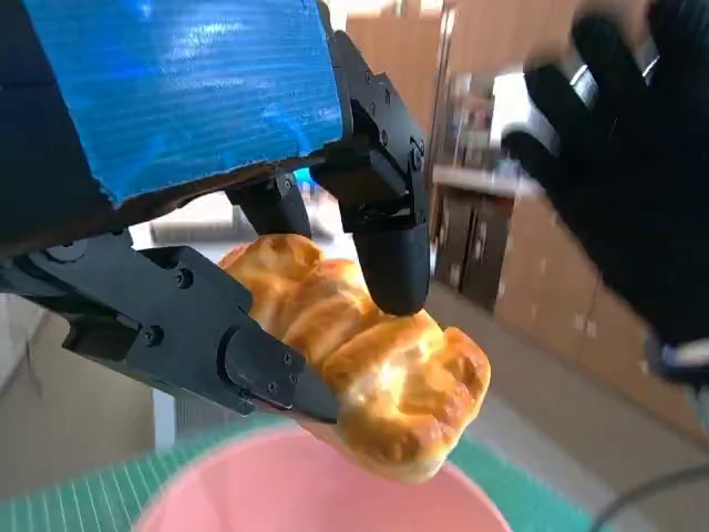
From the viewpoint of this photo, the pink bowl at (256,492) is 27.2 centimetres away.
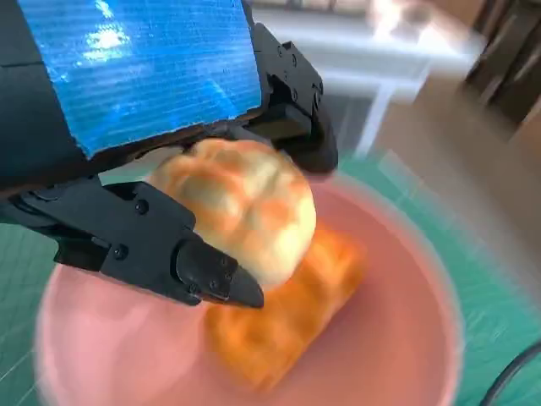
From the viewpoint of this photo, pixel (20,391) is 19.7 centimetres away.
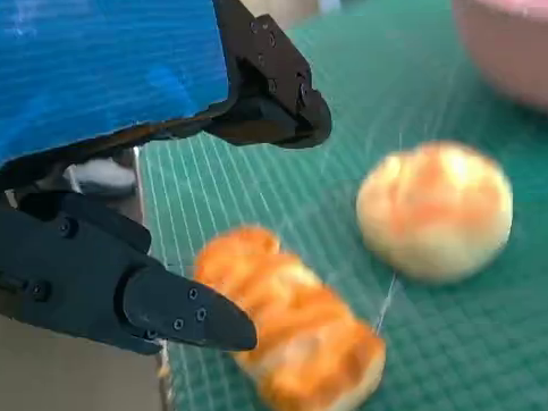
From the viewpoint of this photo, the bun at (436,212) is 23.4 centimetres away.
